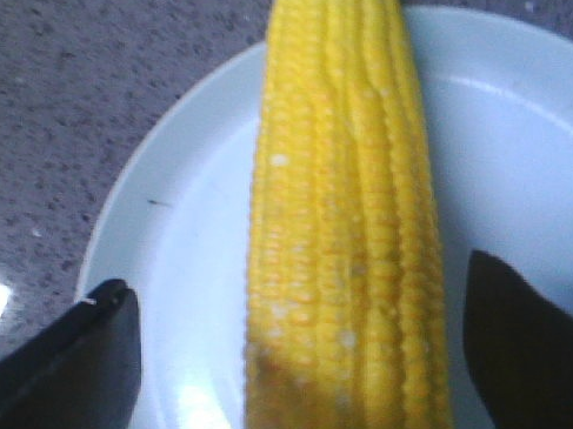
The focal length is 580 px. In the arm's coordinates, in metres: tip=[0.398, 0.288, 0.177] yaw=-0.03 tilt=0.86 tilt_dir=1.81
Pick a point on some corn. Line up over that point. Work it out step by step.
Corn: at (346, 352)
Spot straight below the gripper: (324, 328)
Offset right in the picture ≈ 0.004 m
Offset up in the picture ≈ -0.005 m
Picture right, in the arm's axes = (cos(yaw), sin(yaw)) = (cos(-0.03), sin(-0.03)) = (1.000, -0.030)
Picture up, in the arm's axes = (-sin(yaw), cos(yaw)) = (0.030, 1.000)
Move = offset right · picture right + offset up · picture up = 0.004 · (1.000, -0.030) + (-0.005) · (0.030, 1.000) = (0.004, -0.005) m
Target = tip + move = (0.398, 0.288) + (0.004, -0.005) = (0.402, 0.283) m
Length of the move = √(0.004² + (-0.005)²) = 0.006 m
Lined up before moving (within 0.02 m)? 0.006 < 0.02, so yes
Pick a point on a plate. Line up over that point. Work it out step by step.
Plate: at (552, 149)
Spot straight below the gripper: (324, 328)
Offset right in the picture ≈ 0.059 m
Offset up in the picture ≈ 0.055 m
Picture right, in the arm's axes = (cos(yaw), sin(yaw)) = (cos(-0.03), sin(-0.03)) = (1.000, -0.030)
Picture up, in the arm's axes = (-sin(yaw), cos(yaw)) = (0.030, 1.000)
Move = offset right · picture right + offset up · picture up = 0.059 · (1.000, -0.030) + 0.055 · (0.030, 1.000) = (0.061, 0.053) m
Target = tip + move = (0.398, 0.288) + (0.061, 0.053) = (0.459, 0.341) m
Length of the move = √(0.061² + 0.053²) = 0.081 m
Lined up before moving (within 0.02 m)? 0.081 ≥ 0.02, so no
